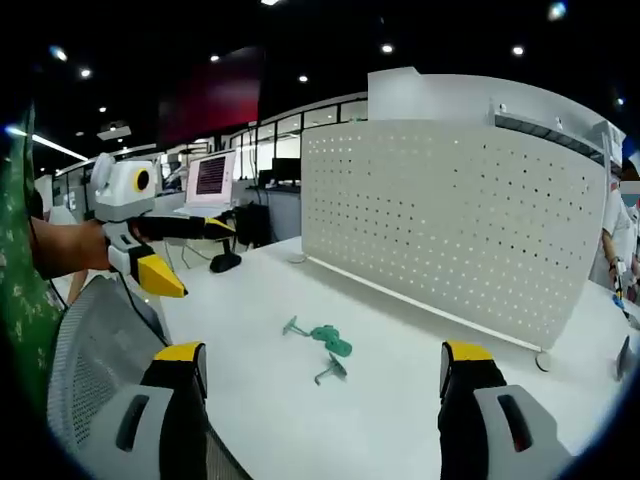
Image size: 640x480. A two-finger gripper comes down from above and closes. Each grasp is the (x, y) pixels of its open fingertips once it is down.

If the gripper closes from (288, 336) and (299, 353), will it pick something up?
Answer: No

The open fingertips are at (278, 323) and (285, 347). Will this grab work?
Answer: No

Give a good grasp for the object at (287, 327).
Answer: [[279, 337], [300, 320]]

